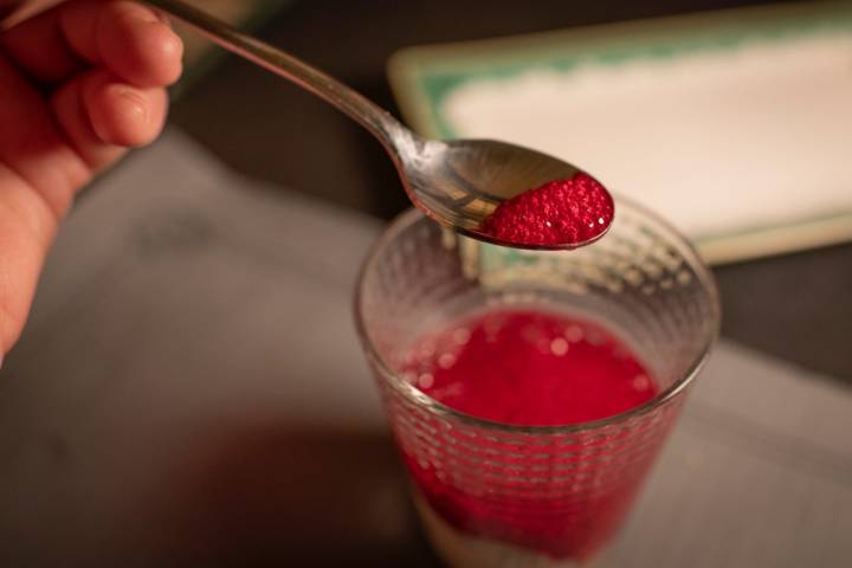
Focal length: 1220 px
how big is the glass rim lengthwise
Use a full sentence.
The estimated length of the glass rim is 3.0 inches.
